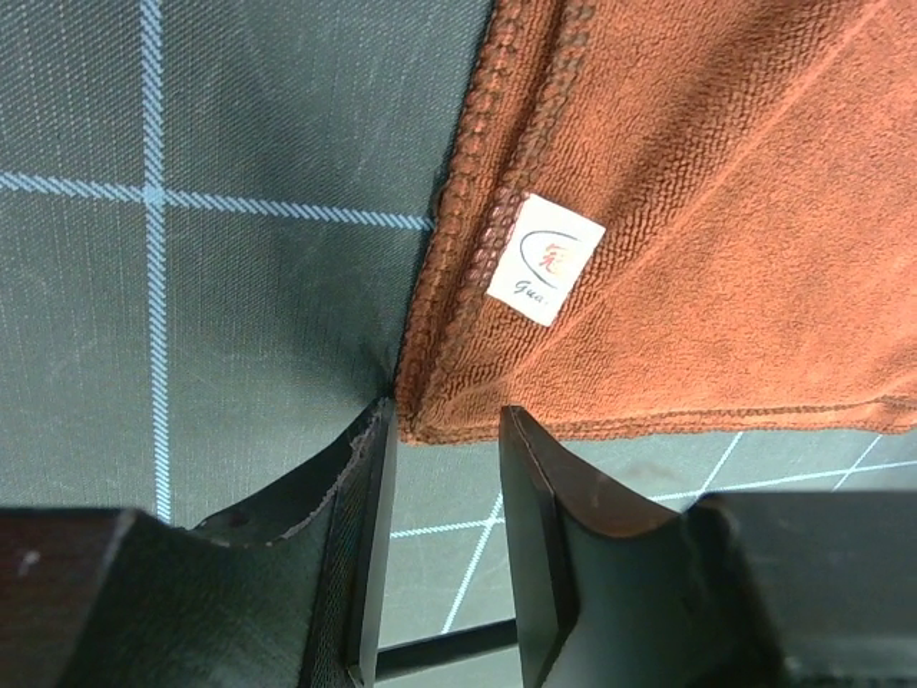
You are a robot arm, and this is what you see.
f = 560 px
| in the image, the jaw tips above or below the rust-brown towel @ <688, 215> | below |
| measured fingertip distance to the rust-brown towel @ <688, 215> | 78 millimeters |
